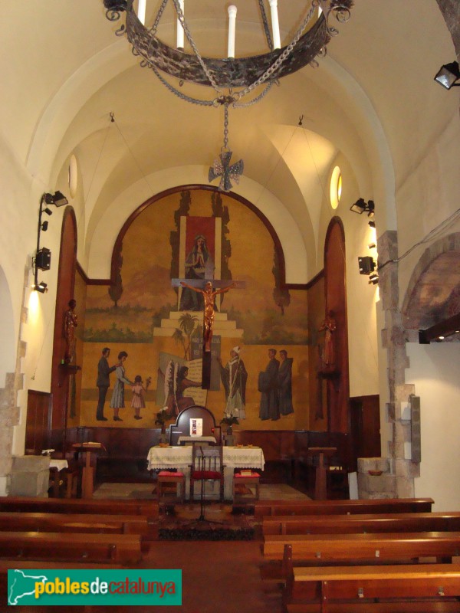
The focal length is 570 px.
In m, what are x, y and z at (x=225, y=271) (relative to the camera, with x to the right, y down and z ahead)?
(-0.13, -0.88, 14.45)

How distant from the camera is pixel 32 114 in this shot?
8234 mm

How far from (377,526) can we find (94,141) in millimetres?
9729

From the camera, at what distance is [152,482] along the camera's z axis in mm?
12945

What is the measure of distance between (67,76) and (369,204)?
5078 millimetres

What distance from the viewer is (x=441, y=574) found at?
3338 mm

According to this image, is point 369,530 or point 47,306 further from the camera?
point 47,306

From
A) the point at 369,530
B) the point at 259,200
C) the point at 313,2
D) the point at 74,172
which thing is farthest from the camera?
the point at 259,200

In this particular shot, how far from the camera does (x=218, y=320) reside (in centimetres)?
1415

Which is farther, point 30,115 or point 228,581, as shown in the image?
point 30,115

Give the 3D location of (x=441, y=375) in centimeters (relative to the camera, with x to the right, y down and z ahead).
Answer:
(294, 96, 801)

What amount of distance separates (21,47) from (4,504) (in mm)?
5430

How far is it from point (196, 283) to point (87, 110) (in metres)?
4.03

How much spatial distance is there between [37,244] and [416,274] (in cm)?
560

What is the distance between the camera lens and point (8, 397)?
25.7 ft

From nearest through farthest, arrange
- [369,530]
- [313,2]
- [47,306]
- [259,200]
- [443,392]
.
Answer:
[313,2] → [369,530] → [443,392] → [47,306] → [259,200]

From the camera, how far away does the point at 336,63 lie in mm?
8680

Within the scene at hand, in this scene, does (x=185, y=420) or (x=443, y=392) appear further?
(x=185, y=420)

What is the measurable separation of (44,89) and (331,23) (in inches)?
163

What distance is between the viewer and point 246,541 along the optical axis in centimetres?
712

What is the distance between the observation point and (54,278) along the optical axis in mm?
10367

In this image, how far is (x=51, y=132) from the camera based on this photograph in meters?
8.71

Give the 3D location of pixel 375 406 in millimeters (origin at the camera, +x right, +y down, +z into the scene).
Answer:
(2447, 1685, 9680)
